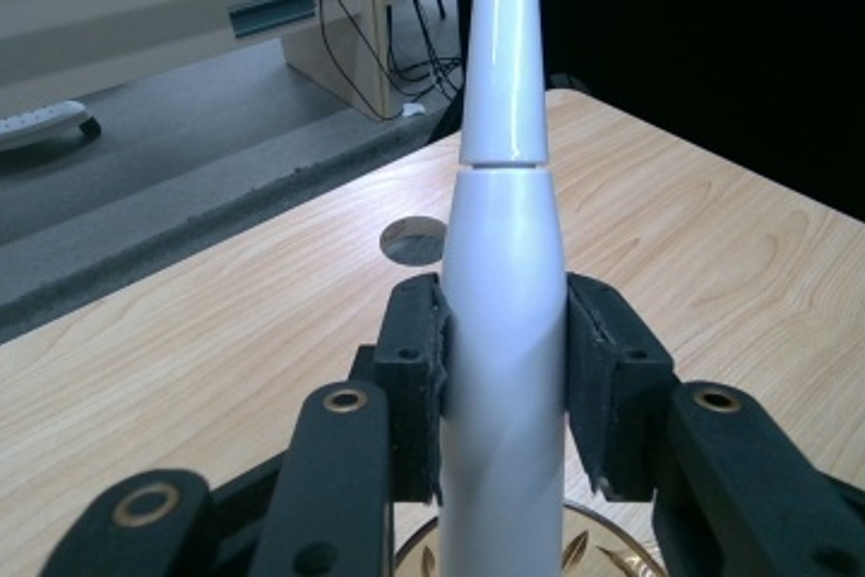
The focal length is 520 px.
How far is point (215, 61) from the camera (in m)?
1.796
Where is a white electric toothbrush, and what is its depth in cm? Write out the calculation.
Location: (505, 282)
Edges: (443, 288), (565, 289)
Span in the image = sqrt((565 - 443)^2 + (289 - 288)^2) = 122 px
True span ≈ 2.2 cm
Distance = focal length * true span / span in the image = 520 * 2.2 / 122 = 9.4 cm
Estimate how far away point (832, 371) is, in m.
0.278
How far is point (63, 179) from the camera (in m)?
1.348
